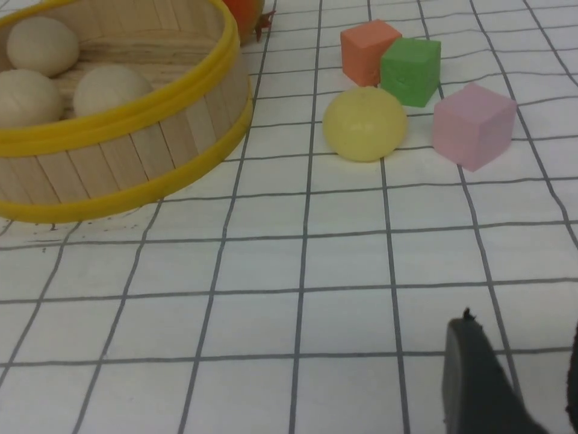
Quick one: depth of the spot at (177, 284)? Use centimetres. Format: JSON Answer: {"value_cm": 29.9}
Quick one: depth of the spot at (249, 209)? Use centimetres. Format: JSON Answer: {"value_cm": 33.6}
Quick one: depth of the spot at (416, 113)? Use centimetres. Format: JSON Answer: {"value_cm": 38.5}
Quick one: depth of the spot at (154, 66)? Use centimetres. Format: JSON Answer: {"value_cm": 43.1}
